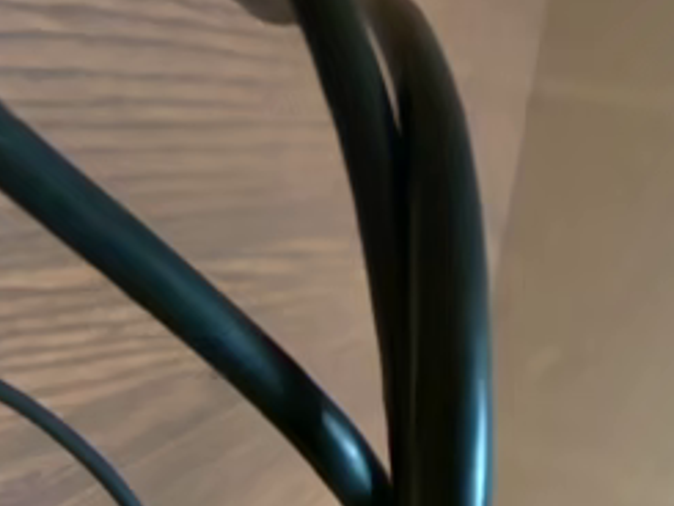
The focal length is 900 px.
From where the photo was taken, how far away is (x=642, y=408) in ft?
2.845

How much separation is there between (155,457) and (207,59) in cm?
17.0

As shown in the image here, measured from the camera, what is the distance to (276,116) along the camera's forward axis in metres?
0.427

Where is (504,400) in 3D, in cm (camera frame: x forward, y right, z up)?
(92.6, 17.7, -15.4)

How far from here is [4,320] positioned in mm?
296

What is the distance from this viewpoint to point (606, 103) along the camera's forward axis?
864 mm

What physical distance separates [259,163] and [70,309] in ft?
0.423

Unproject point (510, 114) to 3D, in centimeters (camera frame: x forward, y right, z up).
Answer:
(82.9, 16.4, 13.0)

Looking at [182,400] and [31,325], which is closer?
[31,325]

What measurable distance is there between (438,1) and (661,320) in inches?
16.94

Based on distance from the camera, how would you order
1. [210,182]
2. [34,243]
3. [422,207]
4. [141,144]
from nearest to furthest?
[422,207], [34,243], [141,144], [210,182]

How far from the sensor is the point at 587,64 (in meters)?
0.870

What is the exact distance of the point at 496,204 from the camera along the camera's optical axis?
0.857 m

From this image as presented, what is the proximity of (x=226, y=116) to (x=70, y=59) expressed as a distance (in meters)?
0.100

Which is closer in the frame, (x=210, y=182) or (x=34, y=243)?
(x=34, y=243)

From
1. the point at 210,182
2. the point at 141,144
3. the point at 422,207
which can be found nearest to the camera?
the point at 422,207

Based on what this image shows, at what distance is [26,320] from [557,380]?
2.260ft

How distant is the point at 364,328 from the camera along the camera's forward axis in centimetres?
59.2

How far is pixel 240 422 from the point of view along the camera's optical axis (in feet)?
1.507

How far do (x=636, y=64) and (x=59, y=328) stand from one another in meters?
0.689

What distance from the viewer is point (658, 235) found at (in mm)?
850

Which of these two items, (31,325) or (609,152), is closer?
(31,325)

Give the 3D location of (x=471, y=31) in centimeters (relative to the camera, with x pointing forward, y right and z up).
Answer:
(67.1, 10.3, 16.8)
